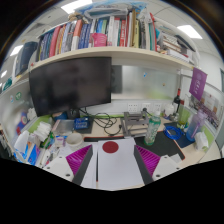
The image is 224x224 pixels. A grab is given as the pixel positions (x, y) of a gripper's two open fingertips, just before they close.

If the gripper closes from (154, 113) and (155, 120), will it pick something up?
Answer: Yes

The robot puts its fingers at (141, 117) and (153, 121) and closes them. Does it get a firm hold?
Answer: No

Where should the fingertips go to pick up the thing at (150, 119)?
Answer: [[150, 115], [161, 118]]

